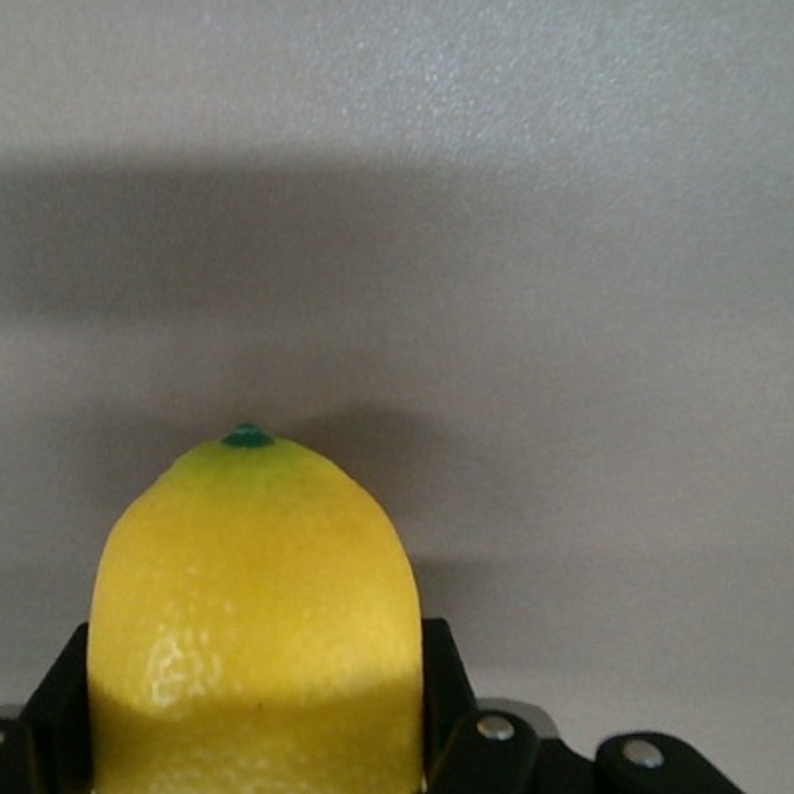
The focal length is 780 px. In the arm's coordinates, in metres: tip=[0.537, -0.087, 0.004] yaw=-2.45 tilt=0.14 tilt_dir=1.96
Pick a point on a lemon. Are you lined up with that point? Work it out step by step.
Lemon: at (251, 652)
Spot straight below the gripper: (269, 611)
Offset right in the image ≈ 0.002 m
Offset up in the image ≈ 0.028 m (measured parallel to the ground, though from here the point appears below the landing spot)
Image right, in the arm's axes = (cos(yaw), sin(yaw)) = (cos(-2.45), sin(-2.45)) = (-0.770, -0.638)
Image up, in the arm's axes = (-sin(yaw), cos(yaw)) = (0.638, -0.770)
Move = offset right × image right + offset up × image up = 0.002 × (-0.770, -0.638) + 0.028 × (0.638, -0.770) = (0.016, -0.023) m
Target = tip + move = (0.537, -0.087) + (0.016, -0.023) = (0.553, -0.110) m
Length of the move = √(0.016² + (-0.023)²) = 0.028 m
Lined up (within 0.02 m)? 0.028 ≥ 0.02, so no
